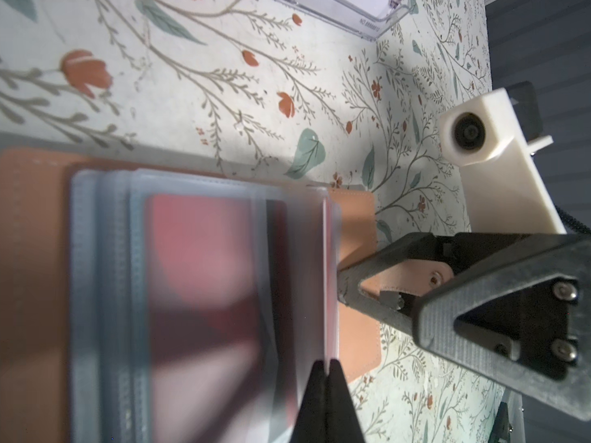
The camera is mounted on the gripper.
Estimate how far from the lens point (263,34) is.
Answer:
Roughly 13.1 centimeters from the viewpoint.
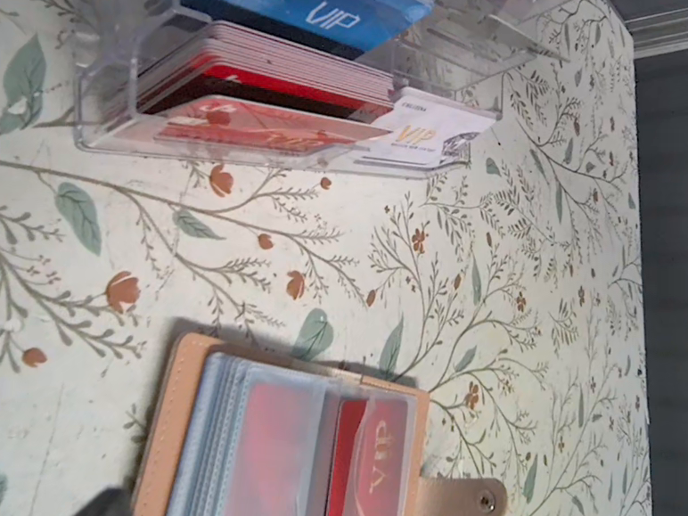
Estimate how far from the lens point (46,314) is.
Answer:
Roughly 19.8 centimeters from the viewpoint.
